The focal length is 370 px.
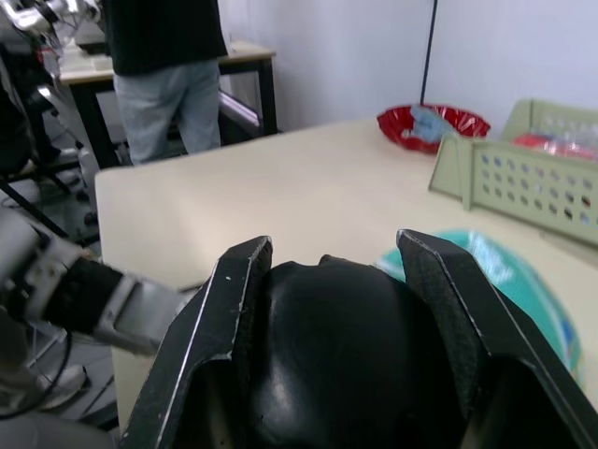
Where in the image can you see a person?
(168, 66)

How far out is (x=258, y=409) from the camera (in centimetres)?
6.5

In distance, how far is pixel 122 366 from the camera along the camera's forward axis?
1.221 ft

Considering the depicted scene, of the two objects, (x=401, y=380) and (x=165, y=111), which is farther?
(x=165, y=111)

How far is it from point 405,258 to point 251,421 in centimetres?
5.6

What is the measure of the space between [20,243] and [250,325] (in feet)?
0.992

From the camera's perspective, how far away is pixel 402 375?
0.067 metres

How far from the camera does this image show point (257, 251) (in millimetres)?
86

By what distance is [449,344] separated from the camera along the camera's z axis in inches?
2.71

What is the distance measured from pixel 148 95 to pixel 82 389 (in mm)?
910

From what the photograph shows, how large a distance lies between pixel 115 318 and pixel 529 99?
742 mm

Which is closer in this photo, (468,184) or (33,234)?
(33,234)

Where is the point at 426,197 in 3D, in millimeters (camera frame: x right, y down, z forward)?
(207, -35, 598)

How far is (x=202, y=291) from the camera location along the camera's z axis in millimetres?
72

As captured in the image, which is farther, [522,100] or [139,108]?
[139,108]

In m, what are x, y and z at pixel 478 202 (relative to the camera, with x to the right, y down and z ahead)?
(0.264, -0.024, 0.538)

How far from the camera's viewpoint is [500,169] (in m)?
0.496

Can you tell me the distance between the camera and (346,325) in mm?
72
